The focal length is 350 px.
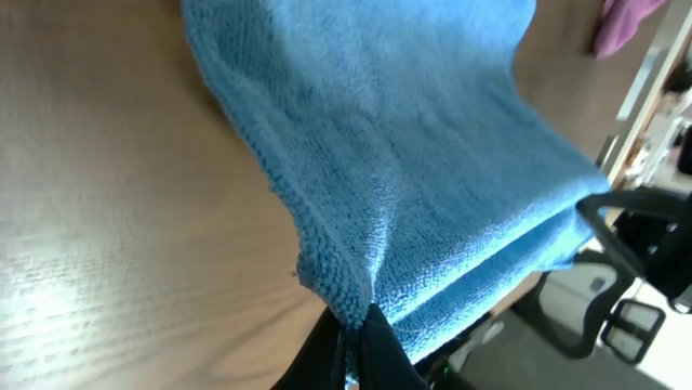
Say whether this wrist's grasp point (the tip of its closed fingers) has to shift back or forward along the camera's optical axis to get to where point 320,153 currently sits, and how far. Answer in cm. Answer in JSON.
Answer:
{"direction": "forward", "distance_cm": 7.6}

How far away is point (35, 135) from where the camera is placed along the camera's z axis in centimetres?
13.0

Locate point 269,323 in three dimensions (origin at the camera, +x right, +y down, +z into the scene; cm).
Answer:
(-6.0, 9.7, 26.5)

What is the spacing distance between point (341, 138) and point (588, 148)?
2.446 ft

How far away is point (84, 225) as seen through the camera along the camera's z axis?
0.153m

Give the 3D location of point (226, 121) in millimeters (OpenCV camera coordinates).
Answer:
(-62, -37, 179)

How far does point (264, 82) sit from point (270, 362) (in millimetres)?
225

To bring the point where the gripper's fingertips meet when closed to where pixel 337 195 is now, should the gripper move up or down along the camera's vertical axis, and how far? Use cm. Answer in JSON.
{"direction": "up", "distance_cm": 3.4}

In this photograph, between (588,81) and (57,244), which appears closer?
(57,244)

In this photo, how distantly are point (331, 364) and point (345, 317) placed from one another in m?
0.020

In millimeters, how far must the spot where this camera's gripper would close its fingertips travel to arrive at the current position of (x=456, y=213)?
109

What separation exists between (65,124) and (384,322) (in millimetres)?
142

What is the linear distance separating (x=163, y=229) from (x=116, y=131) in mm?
54

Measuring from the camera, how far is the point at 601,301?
1623mm

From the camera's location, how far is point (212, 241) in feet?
0.660

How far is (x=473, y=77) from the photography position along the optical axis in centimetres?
27.9

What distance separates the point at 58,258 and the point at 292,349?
196mm

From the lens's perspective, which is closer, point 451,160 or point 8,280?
point 8,280

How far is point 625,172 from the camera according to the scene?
42.70 inches

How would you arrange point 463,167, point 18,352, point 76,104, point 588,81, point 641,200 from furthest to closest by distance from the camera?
point 588,81 → point 641,200 → point 463,167 → point 18,352 → point 76,104

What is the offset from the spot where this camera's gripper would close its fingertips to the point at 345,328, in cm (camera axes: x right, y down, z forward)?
(0.0, -0.3, -1.4)

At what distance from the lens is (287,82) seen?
17.6cm

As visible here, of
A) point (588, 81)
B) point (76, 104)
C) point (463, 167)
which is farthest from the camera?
point (588, 81)

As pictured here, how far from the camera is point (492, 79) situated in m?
0.295

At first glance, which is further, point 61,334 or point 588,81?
point 588,81

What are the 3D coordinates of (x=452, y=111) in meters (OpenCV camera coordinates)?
(0.072, -0.059, 0.245)

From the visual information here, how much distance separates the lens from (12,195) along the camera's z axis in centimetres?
13.3
